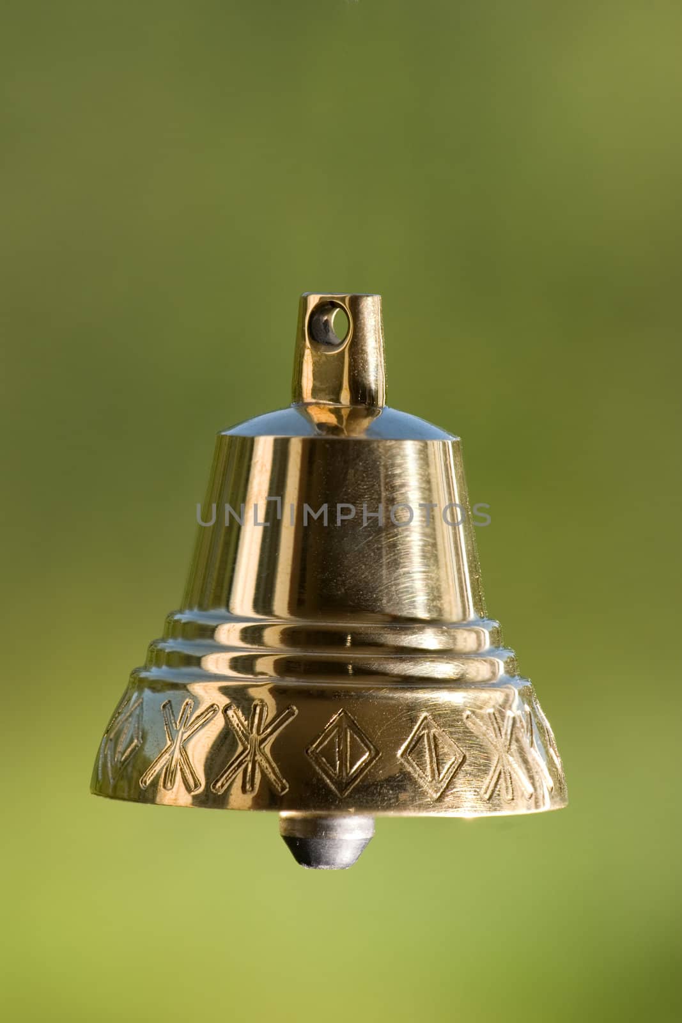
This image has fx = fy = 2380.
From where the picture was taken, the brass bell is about two hundred sixty-six millimetres away.
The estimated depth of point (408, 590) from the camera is two hundred seventy-two millimetres.
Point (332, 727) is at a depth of two hundred fifty-nine millimetres.
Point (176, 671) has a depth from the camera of two hundred seventy-two millimetres.
